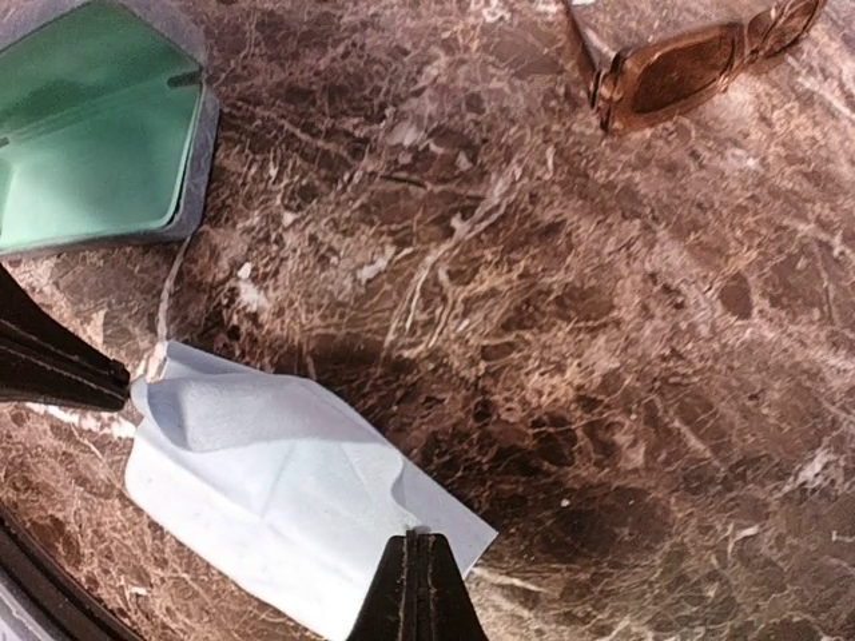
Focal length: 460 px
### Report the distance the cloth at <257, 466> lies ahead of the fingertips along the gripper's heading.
0.051 m

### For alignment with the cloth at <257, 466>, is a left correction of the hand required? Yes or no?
yes

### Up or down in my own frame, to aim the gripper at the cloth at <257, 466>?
down

